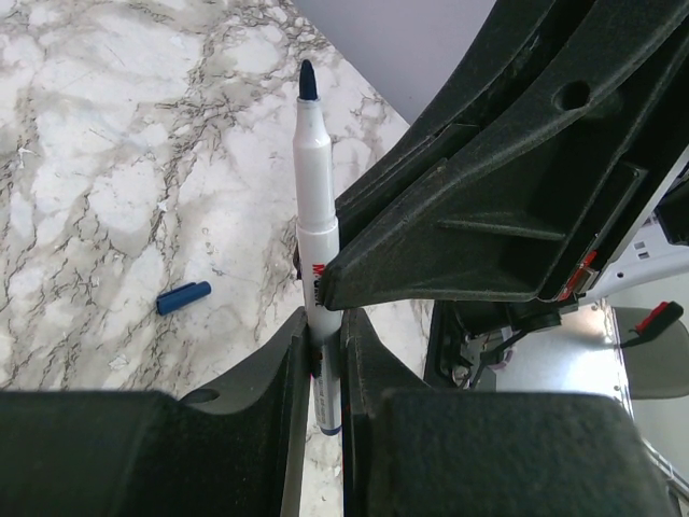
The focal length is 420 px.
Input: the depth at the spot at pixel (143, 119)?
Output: It's 340 millimetres away.
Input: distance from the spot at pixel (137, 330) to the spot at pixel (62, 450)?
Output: Straight line: 277 millimetres.
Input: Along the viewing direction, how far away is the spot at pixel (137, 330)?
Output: Close to 280 millimetres.
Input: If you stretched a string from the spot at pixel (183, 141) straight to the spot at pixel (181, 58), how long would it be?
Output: Just about 92 millimetres.
